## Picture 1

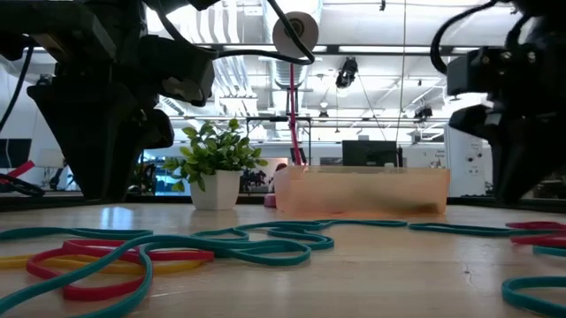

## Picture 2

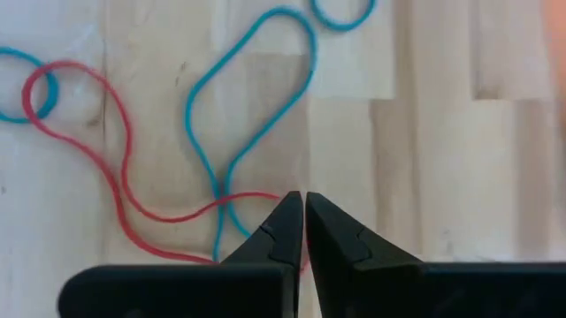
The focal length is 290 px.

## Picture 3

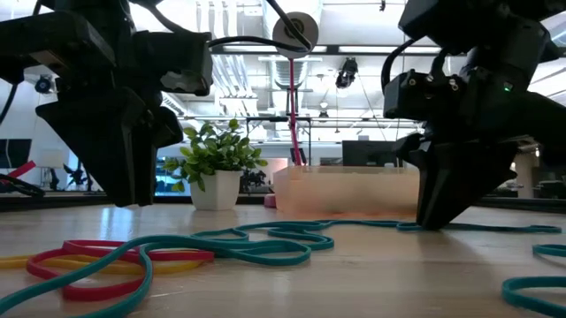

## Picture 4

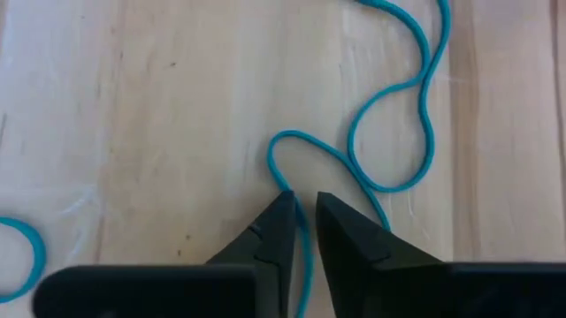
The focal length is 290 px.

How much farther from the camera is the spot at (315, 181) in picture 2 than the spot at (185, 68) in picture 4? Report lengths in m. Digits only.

0.029

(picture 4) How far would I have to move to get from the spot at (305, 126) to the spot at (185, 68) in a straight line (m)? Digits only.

0.049

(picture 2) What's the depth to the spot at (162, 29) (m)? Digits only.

0.125

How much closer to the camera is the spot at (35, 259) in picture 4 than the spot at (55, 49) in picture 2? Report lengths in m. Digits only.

0.022

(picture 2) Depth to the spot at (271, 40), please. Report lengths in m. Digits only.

0.132

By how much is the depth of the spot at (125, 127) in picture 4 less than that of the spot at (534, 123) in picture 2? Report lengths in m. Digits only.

0.050

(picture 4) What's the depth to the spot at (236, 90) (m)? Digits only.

0.108

